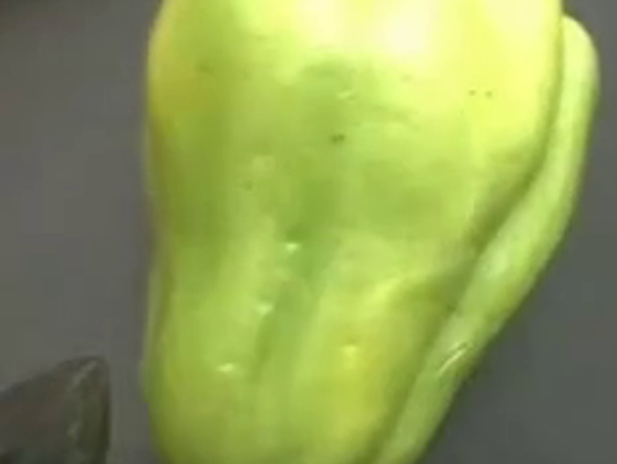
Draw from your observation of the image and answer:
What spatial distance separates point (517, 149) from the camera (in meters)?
0.116

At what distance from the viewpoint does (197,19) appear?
119mm

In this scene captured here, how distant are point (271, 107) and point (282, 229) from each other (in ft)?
0.052

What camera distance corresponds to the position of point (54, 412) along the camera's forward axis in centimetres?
8.7

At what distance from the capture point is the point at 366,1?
0.113 m

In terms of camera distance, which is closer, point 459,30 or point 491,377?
point 459,30

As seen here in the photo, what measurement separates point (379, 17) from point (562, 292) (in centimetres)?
7.2

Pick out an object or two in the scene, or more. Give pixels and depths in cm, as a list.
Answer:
- glossy green pepper (358, 178): 11.2 cm

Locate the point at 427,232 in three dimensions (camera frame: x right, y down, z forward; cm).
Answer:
(1.6, 0.0, 11.3)

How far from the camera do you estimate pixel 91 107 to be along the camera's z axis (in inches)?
6.82

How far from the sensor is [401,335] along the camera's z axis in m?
0.115

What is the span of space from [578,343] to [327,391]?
63 millimetres

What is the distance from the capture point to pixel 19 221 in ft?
0.534

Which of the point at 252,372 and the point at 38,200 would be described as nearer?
the point at 252,372

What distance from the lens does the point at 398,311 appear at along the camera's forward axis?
0.374ft

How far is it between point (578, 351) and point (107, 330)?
85 mm

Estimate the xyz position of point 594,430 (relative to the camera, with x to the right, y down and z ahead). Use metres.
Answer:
(0.050, 0.035, 0.149)

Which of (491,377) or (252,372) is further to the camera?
(491,377)
